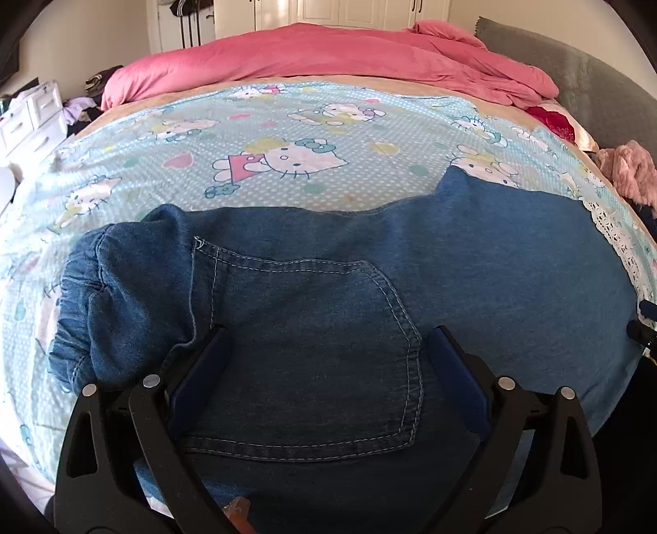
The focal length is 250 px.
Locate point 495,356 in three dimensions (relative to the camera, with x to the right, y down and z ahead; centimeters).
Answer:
(8.1, 4.6, 9.7)

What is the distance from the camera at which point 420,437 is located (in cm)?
7.7

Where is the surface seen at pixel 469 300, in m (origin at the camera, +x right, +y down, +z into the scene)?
(0.074, 0.020, 0.116)

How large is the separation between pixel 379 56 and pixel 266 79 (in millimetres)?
330

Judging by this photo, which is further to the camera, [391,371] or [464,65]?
[464,65]

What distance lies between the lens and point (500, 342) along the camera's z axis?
10.2 centimetres

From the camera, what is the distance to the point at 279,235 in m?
0.129

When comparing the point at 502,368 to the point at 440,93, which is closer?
the point at 502,368

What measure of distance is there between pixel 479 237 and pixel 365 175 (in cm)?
10.9

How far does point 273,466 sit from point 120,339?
8.4 cm

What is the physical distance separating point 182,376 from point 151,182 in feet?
0.701

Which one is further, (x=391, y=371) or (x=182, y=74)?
(x=182, y=74)

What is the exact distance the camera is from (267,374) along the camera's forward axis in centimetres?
9.3

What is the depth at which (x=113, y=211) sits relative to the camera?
168 mm

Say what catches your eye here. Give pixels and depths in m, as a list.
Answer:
- back pocket (320, 353): 0.100 m
- patterned sheet (287, 123): 0.274 m
- pink duvet (329, 53): 0.501 m

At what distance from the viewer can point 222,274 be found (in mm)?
112

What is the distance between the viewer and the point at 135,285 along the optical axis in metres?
0.091

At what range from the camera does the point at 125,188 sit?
7.45 inches
